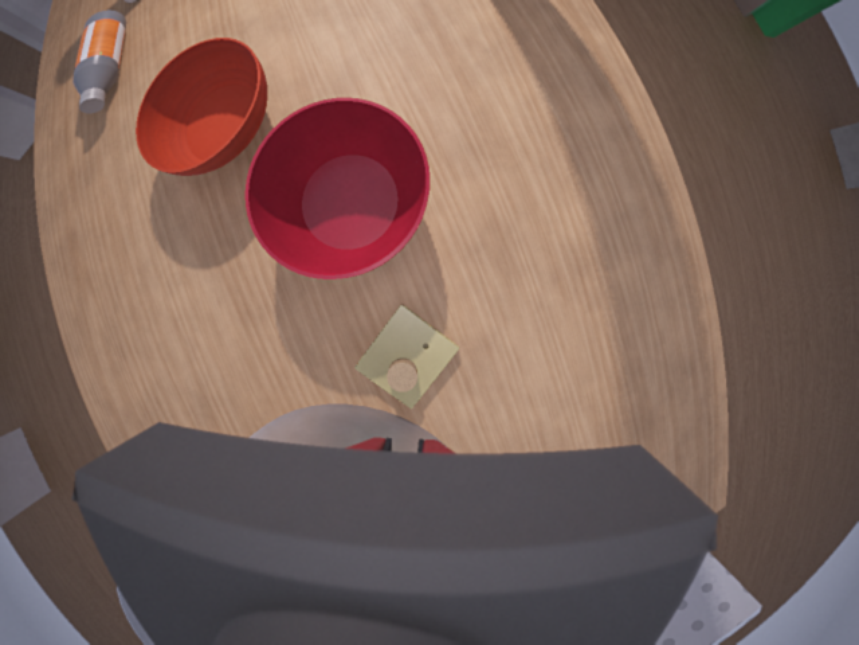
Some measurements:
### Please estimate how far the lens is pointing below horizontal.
82°.

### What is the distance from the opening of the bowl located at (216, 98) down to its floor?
5.0 cm.

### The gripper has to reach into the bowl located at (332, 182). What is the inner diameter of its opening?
11.5 cm.

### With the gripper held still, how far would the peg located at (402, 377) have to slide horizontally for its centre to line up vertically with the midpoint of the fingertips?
1.2 cm.

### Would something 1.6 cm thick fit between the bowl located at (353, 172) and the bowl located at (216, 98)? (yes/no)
Yes.

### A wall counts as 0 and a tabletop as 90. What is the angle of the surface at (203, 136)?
90°.

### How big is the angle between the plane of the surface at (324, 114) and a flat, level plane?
84°.

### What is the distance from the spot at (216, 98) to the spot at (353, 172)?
15.6 cm.

